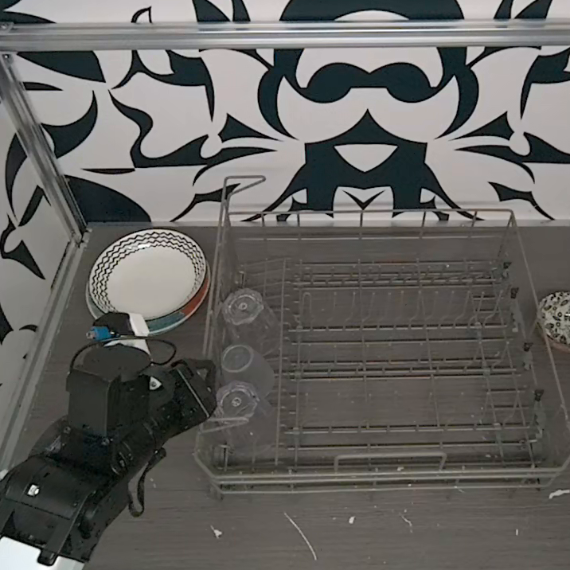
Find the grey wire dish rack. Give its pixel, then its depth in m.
(362, 350), 1.000 m
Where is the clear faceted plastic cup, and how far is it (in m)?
(312, 414), 0.987 m
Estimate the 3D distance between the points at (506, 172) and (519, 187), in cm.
5.4
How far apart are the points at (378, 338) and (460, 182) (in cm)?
39.7
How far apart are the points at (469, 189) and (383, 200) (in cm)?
17.4
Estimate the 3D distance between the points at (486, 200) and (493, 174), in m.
0.059
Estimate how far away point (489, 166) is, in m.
1.180
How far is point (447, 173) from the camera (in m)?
1.191
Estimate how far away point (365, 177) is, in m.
1.183
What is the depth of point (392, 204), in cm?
124.5
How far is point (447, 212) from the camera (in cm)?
126.3
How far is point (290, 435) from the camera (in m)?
0.900
